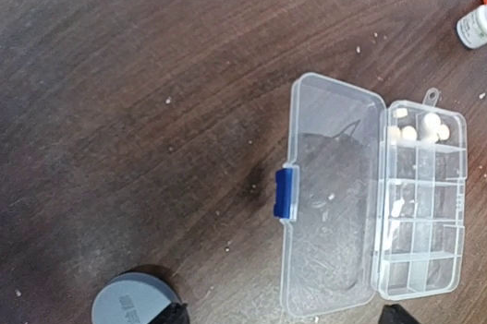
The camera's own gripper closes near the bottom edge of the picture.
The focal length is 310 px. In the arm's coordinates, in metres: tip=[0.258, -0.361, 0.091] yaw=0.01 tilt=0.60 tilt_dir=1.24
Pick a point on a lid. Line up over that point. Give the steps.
Lid: at (330, 179)
Going straight down, the gripper lands at: (253, 271)
Error right in the picture ≈ 0.047 m
Error up in the picture ≈ 0.055 m
Picture right, in the arm's axes = (cos(yaw), sin(yaw)) = (cos(0.01), sin(0.01)) = (1.000, 0.010)
Picture up, in the arm's axes = (-sin(yaw), cos(yaw)) = (-0.010, 1.000)
Move = error right × picture right + error up × picture up = 0.047 × (1.000, 0.010) + 0.055 × (-0.010, 1.000) = (0.046, 0.055) m
Goal = tip + move = (0.258, -0.361) + (0.046, 0.055) = (0.304, -0.306) m
Length of the move = √(0.046² + 0.055²) = 0.072 m
Lined up before the move (within 0.02 m)? 0.072 ≥ 0.02, so no
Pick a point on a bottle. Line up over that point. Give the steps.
Bottle: at (483, 23)
Going straight down, the gripper lands at: (253, 271)
Error right in the picture ≈ 0.175 m
Error up in the picture ≈ 0.176 m
Picture right, in the arm's axes = (cos(yaw), sin(yaw)) = (cos(0.01), sin(0.01)) = (1.000, 0.010)
Picture up, in the arm's axes = (-sin(yaw), cos(yaw)) = (-0.010, 1.000)
Move = error right × picture right + error up × picture up = 0.175 × (1.000, 0.010) + 0.176 × (-0.010, 1.000) = (0.173, 0.178) m
Goal = tip + move = (0.258, -0.361) + (0.173, 0.178) = (0.431, -0.183) m
Length of the move = √(0.173² + 0.178²) = 0.248 m
Lined up before the move (within 0.02 m)? 0.248 ≥ 0.02, so no
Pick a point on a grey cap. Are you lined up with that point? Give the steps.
Grey cap: at (135, 297)
Going straight down, the gripper lands at: (253, 271)
Error right in the picture ≈ -0.065 m
Error up in the picture ≈ -0.012 m
Picture right, in the arm's axes = (cos(yaw), sin(yaw)) = (cos(0.01), sin(0.01)) = (1.000, 0.010)
Picture up, in the arm's axes = (-sin(yaw), cos(yaw)) = (-0.010, 1.000)
Move = error right × picture right + error up × picture up = -0.065 × (1.000, 0.010) + (-0.012) × (-0.010, 1.000) = (-0.065, -0.013) m
Goal = tip + move = (0.258, -0.361) + (-0.065, -0.013) = (0.193, -0.374) m
Length of the move = √((-0.065)² + (-0.013)²) = 0.066 m
Lined up (within 0.02 m)? 0.066 ≥ 0.02, so no
